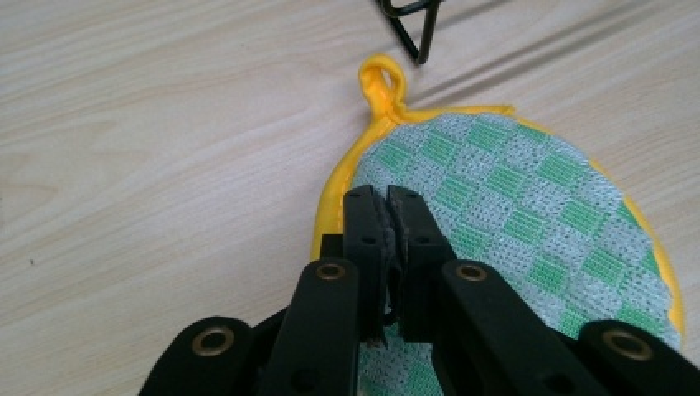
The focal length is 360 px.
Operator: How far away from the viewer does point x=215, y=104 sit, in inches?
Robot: roughly 6.2 inches
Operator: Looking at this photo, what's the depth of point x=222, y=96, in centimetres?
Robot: roughly 15.9 centimetres
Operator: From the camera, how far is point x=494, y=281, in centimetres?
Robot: roughly 6.9 centimetres
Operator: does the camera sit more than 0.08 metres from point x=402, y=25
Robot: yes
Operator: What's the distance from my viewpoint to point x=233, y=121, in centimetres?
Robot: roughly 15.5 centimetres
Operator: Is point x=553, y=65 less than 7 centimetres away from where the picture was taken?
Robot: no
